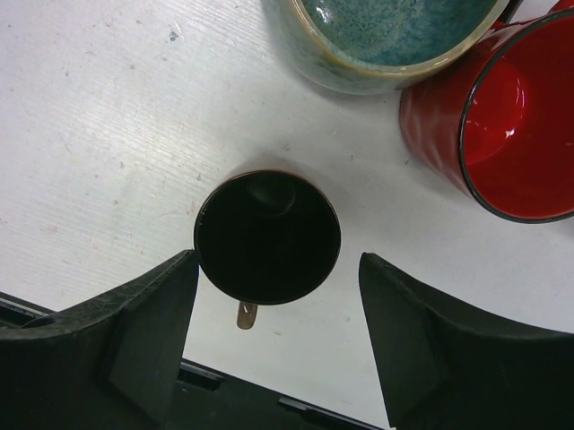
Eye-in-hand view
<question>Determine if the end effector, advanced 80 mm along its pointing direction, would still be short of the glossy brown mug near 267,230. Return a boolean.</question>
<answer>False</answer>
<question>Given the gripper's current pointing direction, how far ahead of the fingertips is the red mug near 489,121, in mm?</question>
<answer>105</answer>
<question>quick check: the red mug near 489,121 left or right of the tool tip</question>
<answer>right</answer>
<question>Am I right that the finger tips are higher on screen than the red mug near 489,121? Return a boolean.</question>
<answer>False</answer>
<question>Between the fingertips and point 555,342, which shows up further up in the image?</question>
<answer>The fingertips</answer>
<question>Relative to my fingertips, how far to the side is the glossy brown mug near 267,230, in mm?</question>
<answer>left: 8</answer>
